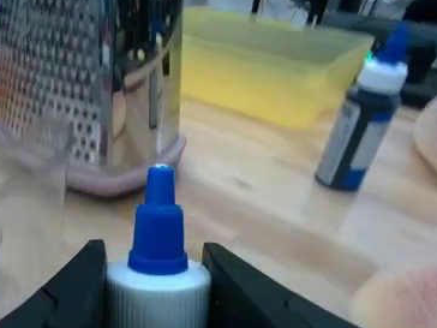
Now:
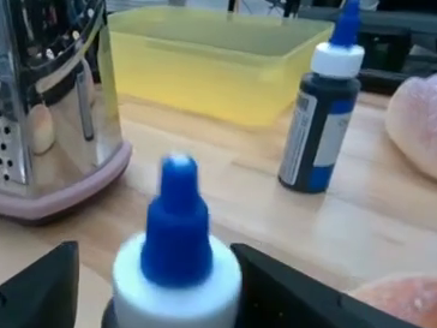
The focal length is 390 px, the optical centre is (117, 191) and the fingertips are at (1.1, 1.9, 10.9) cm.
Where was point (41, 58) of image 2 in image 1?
[133, 57]
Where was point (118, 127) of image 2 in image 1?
[177, 119]
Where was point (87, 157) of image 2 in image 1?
[149, 144]
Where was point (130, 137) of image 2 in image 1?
[183, 129]
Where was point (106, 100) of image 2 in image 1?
[170, 94]
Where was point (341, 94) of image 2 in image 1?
[382, 107]
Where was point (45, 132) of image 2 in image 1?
[119, 119]
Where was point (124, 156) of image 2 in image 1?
[181, 146]
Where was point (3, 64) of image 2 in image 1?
[96, 58]
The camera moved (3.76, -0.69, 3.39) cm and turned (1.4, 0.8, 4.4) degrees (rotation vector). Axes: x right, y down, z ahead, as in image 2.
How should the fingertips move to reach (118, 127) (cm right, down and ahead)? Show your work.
In image 1: (177, 119)
Lens distortion: small
Corrected for the turn = (177, 119) rotated by (-1.4, -0.8, -4.4) degrees = (166, 125)
Disparity in x = 166 - 118 = 48 px
Pixels from centre = 166 - 117 = 49 px
Depth = (focal length × move right - pixels from centre × move ahead) / disparity = (390 × 3.76 - 49 × 3.39) / 48 = (1466.4 - 166.11) / 48 = 1300.29 / 48 = 27.1 cm
Right of the camera = (x - centre x) × depth / focal length = (118 - 117) × 27.1 / 390 = 0.1 cm
Down from the camera = (y - centre y) × depth / focal length = (127 - 191) × 27.1 / 390 = -4.4 cm
From the fingertips = (right, down, depth) - fingertips = (0.1, -4.4, 27.1) - (1.1, 1.9, 10.9) = (-1.0, -6.3, 16.2) cm
Would closing now pinch that exact spot? no
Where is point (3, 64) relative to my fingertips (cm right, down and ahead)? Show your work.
In image 1: (96, 58)
Lens distortion: small
Corrected for the turn = (96, 58) rotated by (-1.4, -0.8, -4.4) degrees = (81, 71)
Disparity in x = 81 - 3 = 78 px
Pixels from centre = 81 - 117 = -36 px
Depth = (focal length × move right - pixels from centre × move ahead) / disparity = (390 × 3.76 - (-36) × 3.39) / 78 = (1466.4 - (-122.04)) / 78 = 1588.44 / 78 = 20.4 cm
Right of the camera = (x - centre x) × depth / focal length = (3 - 117) × 20.4 / 390 = -6.0 cm
Down from the camera = (y - centre y) × depth / focal length = (64 - 191) × 20.4 / 390 = -6.6 cm
From the fingertips = (right, down, depth) - fingertips = (-6.0, -6.6, 20.4) - (1.1, 1.9, 10.9) = (-7.1, -8.5, 9.5) cm
Would closing now pinch that exact spot? no
